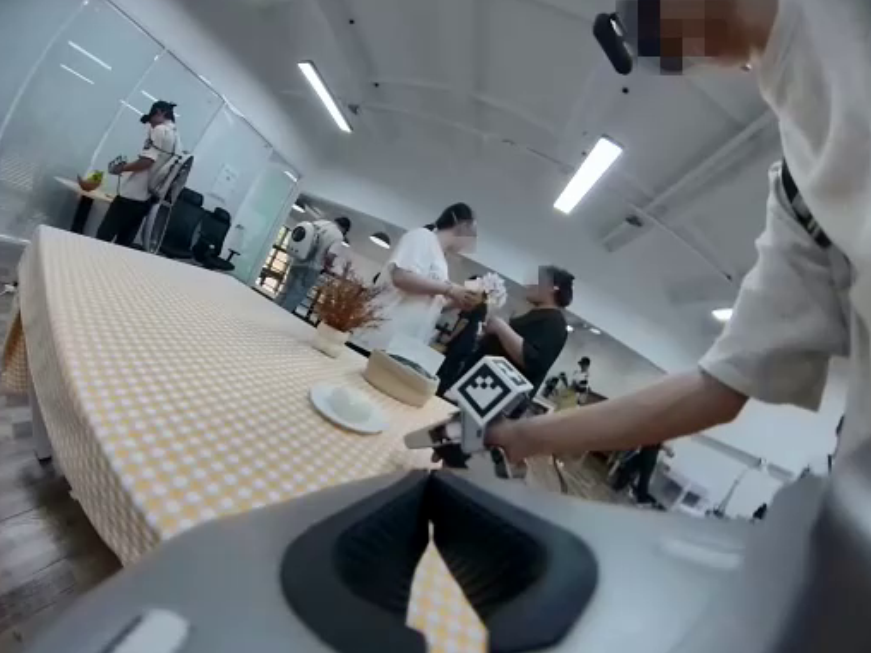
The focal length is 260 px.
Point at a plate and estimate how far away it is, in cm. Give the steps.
Location: (348, 407)
Endpoints: (312, 387), (383, 430)
Span in the image = sqrt((383 - 312)^2 + (430 - 387)^2) = 83 px
Real span: about 15.5 cm
Distance = focal length * real span / span in the image = 260 * 15.5 / 83 = 48.6 cm
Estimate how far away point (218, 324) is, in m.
0.49
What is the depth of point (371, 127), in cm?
344.6
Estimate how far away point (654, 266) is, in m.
3.27
